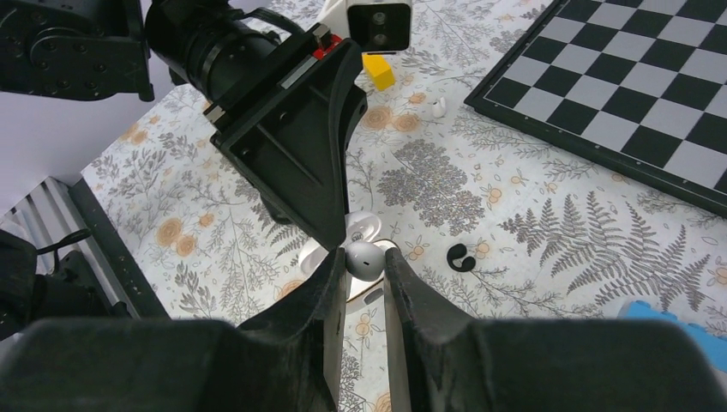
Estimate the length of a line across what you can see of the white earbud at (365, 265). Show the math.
Actual size ≈ 1.6 cm
Edges: (365, 241), (365, 281)
Size in the image = 281 − 241 = 40 px
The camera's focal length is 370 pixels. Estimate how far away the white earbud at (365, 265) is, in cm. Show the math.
Depth = focal length × actual size ÷ size in the image = 370 × 1.6 ÷ 40 = 14.8 cm
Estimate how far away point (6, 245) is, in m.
0.36
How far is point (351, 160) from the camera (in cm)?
44.4
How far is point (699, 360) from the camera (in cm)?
3.1
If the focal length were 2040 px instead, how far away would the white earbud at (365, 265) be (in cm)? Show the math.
Depth = focal length × actual size ÷ size in the image = 2040 × 1.6 ÷ 40 = 81.6 cm
